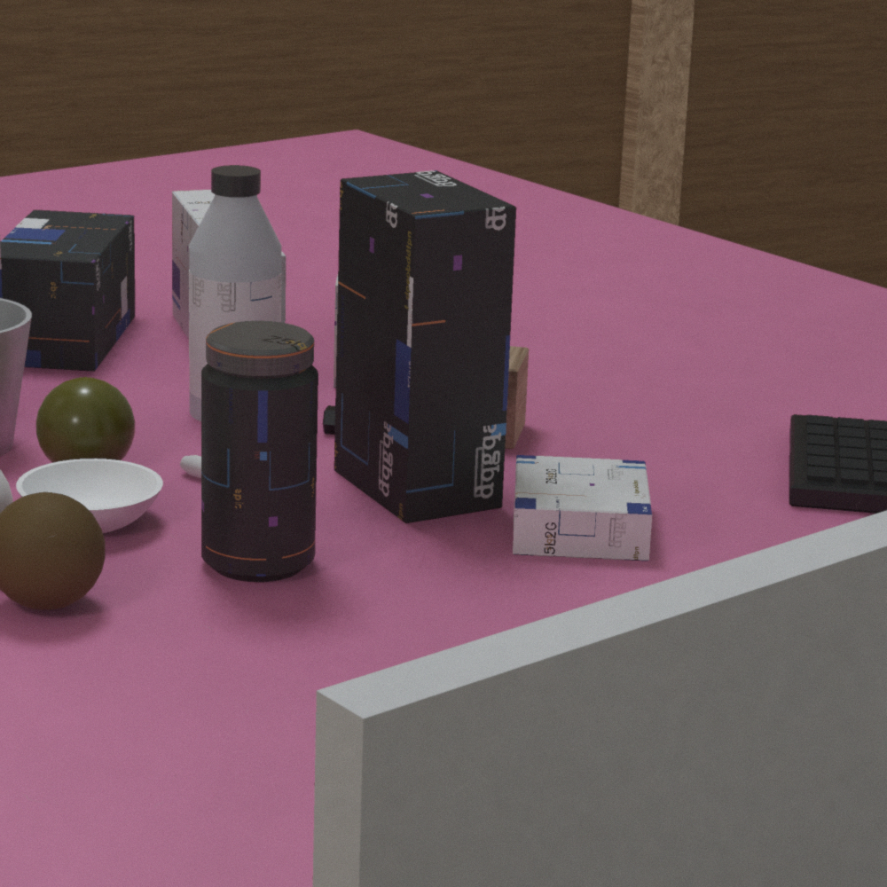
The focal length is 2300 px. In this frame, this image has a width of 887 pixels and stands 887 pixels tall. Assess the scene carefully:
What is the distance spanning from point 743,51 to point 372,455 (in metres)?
3.077

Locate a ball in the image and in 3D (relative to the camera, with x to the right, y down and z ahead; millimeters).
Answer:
[49,551], at (-192, 52, 1120)

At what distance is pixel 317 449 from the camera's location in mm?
1390

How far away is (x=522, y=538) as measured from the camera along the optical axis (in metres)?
1.240

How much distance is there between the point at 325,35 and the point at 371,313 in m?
2.647

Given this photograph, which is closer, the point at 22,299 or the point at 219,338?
the point at 219,338

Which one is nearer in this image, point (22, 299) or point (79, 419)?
point (79, 419)

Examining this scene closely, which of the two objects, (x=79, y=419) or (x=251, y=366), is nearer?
(x=251, y=366)

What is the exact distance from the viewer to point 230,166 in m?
1.408

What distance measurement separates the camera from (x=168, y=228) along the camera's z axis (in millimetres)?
1874

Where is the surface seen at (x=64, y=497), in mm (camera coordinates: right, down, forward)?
(-188, 27, 1143)

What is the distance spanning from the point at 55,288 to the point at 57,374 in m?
0.056

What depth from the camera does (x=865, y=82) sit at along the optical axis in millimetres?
4381

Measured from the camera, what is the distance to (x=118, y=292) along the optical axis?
5.158 feet

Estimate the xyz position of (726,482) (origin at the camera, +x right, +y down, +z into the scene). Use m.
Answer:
(0.167, 0.023, 1.360)

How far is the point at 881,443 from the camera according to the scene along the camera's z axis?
138.6 centimetres

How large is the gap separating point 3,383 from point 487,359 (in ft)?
0.941

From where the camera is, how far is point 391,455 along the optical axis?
1284 millimetres
